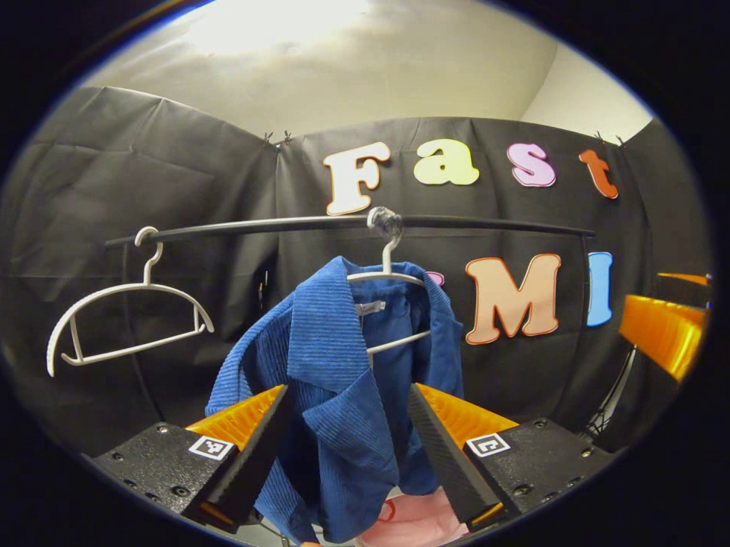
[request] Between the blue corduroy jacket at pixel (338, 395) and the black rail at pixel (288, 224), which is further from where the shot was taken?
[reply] black rail
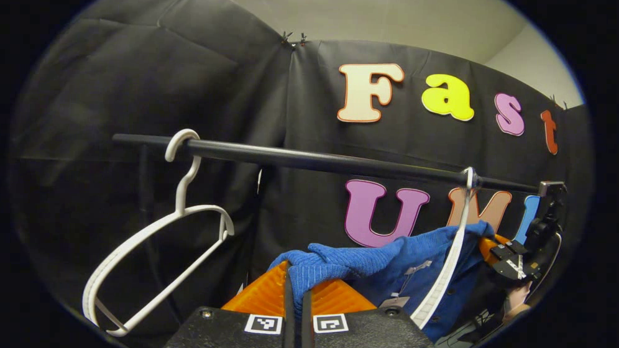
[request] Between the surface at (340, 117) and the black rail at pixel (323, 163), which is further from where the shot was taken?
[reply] surface at (340, 117)
